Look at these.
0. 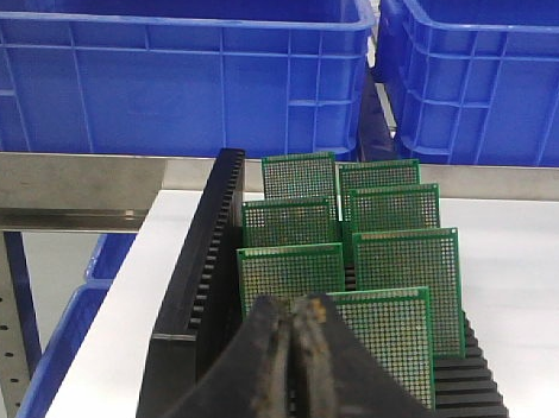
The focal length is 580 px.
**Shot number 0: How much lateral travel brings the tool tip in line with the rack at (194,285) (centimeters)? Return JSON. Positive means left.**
{"left_cm": 4.4}

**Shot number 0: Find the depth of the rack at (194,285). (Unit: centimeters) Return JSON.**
{"estimate_cm": 28.9}

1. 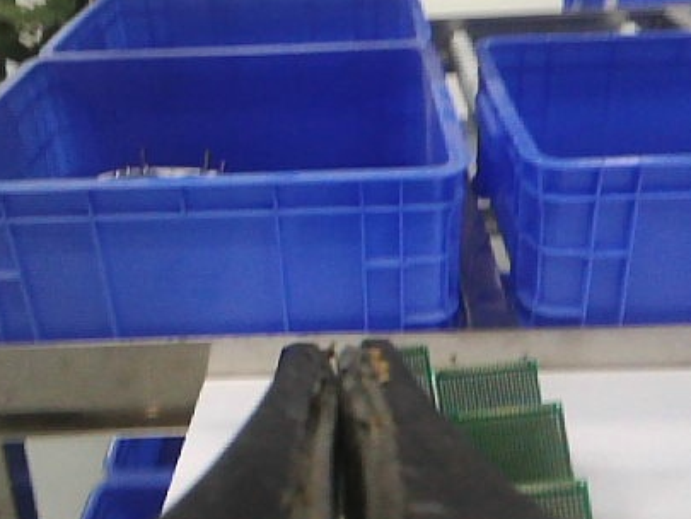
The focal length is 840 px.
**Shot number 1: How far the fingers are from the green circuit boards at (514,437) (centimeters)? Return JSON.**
{"estimate_cm": 35.4}

